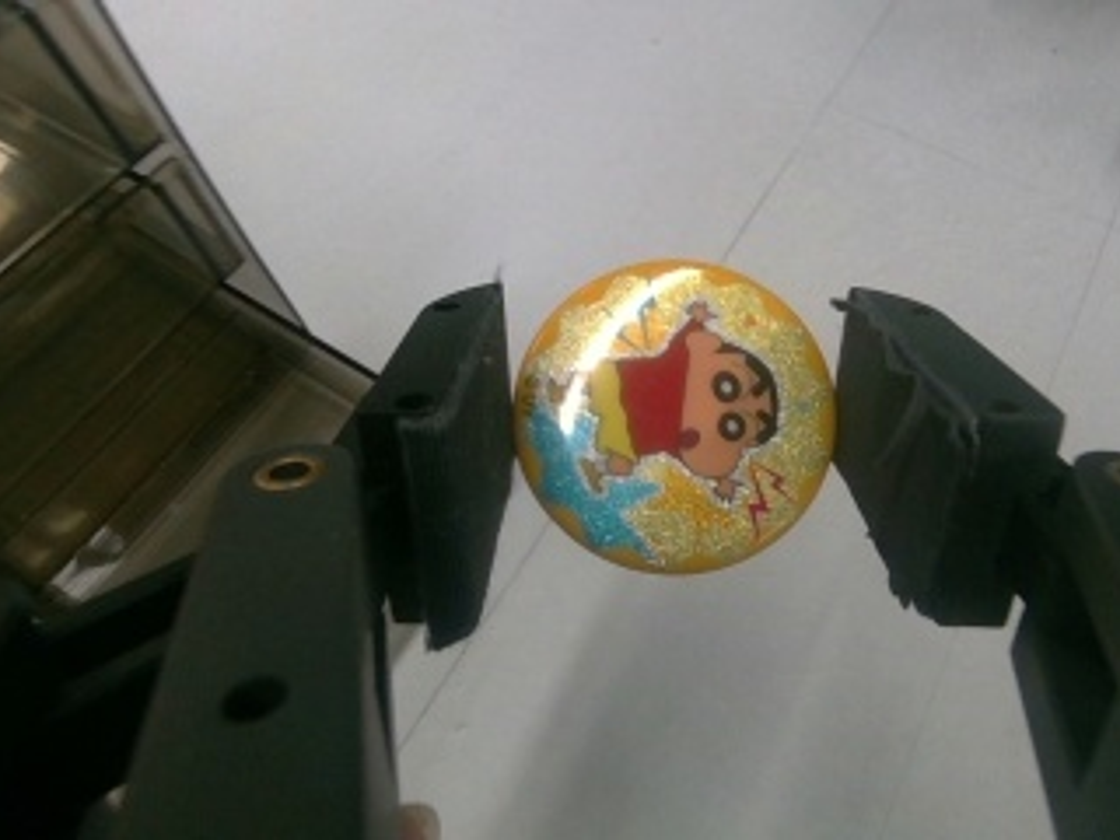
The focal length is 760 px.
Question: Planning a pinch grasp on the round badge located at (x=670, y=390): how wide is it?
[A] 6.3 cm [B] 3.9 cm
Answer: B

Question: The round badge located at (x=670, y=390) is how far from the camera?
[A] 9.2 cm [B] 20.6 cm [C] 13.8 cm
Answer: A

